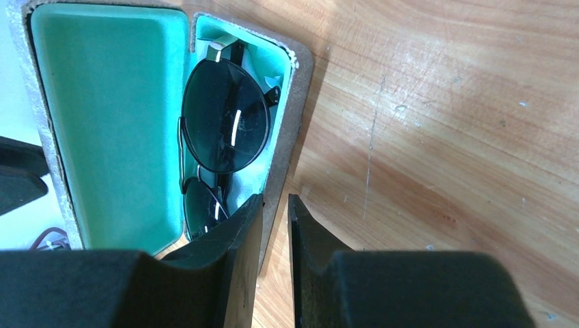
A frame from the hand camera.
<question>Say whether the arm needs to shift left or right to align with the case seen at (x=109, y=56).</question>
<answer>left</answer>
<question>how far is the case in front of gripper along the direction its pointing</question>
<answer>roughly 3.7 centimeters</answer>
